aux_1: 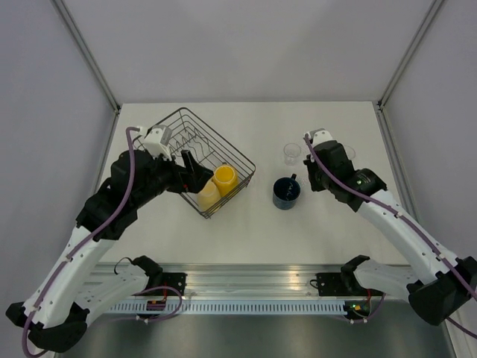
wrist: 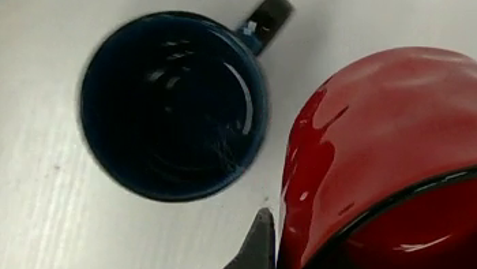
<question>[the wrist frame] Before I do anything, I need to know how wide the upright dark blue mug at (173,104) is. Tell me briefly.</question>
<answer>The width of the upright dark blue mug at (173,104) is 0.088 metres.</answer>
